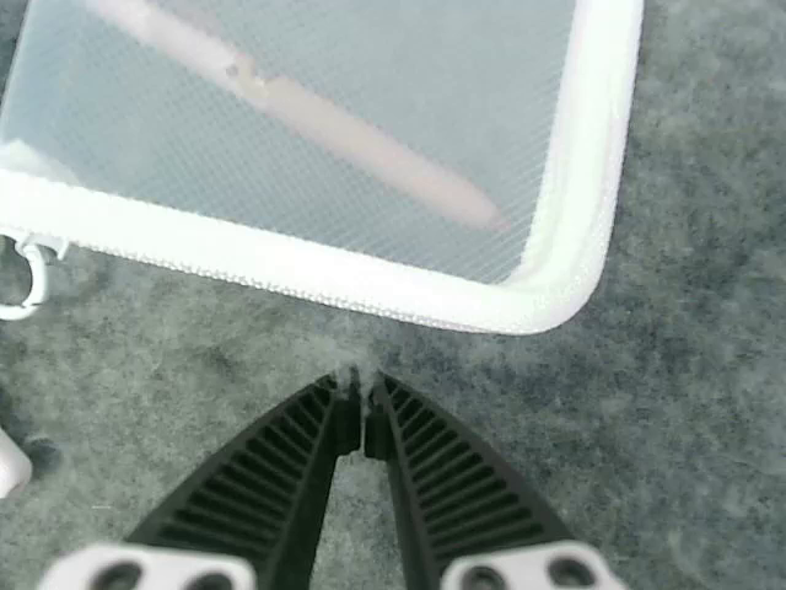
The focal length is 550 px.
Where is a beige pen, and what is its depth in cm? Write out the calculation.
Location: (330, 122)
Edges: (286, 126), (307, 89)
Apparent size = √((307 - 286)² + (126 - 89)²) = 43 px
Actual size ≈ 1.1 cm
Depth = focal length × actual size / apparent size = 550 × 1.1 / 43 = 14.1 cm
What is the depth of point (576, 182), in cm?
14.2
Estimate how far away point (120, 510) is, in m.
0.136
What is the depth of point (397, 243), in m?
0.142
